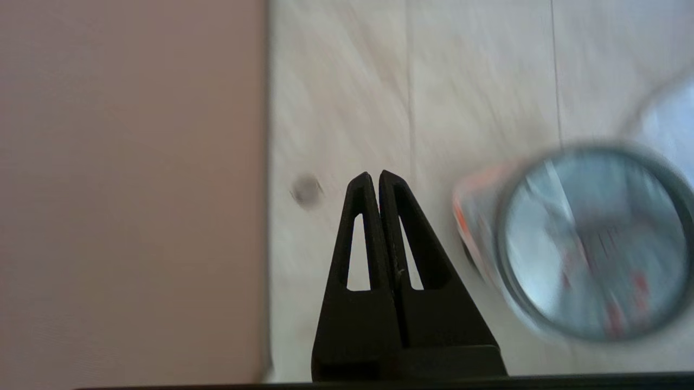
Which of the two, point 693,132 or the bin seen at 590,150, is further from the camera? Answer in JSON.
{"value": "point 693,132"}
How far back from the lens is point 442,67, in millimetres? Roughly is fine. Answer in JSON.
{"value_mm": 785}
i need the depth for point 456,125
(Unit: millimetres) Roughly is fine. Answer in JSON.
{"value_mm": 767}
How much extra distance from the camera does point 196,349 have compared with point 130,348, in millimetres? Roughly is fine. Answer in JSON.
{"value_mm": 82}
